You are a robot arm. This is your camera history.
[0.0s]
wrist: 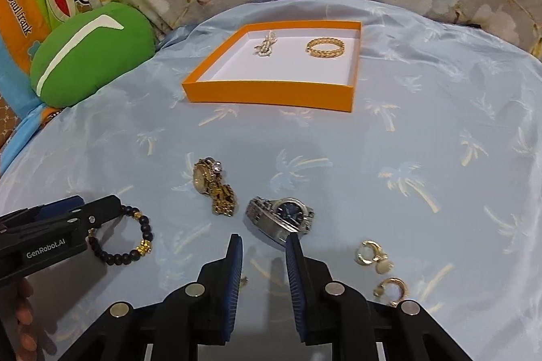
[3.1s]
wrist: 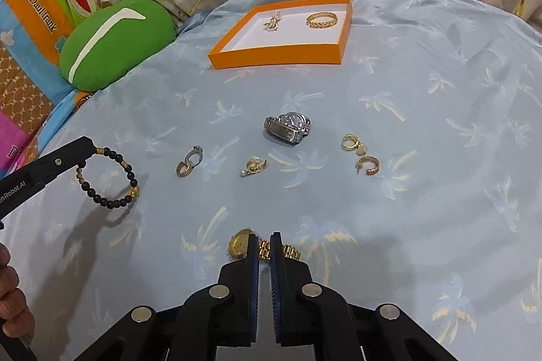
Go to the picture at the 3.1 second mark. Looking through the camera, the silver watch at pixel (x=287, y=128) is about 8 inches away.
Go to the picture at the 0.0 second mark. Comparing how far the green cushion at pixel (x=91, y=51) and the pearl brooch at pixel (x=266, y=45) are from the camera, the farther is the green cushion.
